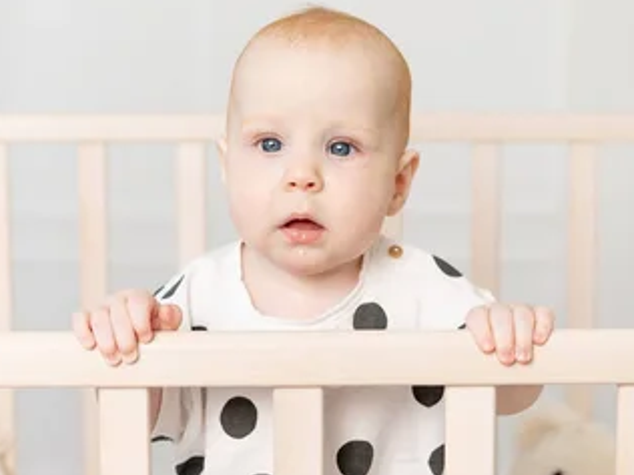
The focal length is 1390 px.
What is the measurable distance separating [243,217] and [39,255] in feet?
3.77

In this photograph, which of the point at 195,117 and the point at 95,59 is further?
the point at 95,59

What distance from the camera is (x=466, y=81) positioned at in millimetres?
2056

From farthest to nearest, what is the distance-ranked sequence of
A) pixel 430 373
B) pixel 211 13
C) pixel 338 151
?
pixel 211 13
pixel 338 151
pixel 430 373

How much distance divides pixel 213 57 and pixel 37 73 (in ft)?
0.86

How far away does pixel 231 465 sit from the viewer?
105 centimetres

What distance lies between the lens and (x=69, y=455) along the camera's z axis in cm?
213

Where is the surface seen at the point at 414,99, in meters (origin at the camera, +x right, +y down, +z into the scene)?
(0.14, -0.20, 2.02)

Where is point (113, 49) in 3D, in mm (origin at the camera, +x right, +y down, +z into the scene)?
(-298, -276, 2028)

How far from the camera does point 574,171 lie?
1.51 m

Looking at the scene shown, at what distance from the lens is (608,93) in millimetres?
2065

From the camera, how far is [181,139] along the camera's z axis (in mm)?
1455

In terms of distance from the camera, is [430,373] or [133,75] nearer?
[430,373]

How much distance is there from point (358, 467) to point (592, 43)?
1164 millimetres

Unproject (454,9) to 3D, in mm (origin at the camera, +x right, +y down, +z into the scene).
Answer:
(200, -333, 2038)

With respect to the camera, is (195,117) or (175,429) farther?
(195,117)

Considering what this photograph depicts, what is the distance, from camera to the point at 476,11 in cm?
204

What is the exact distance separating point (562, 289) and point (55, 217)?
0.77 m

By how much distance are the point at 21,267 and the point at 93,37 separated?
0.37 m

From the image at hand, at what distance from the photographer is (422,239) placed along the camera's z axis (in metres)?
2.09

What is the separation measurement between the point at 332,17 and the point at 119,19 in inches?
42.1

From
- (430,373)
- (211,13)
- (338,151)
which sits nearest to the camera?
(430,373)

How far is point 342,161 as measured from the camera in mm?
993
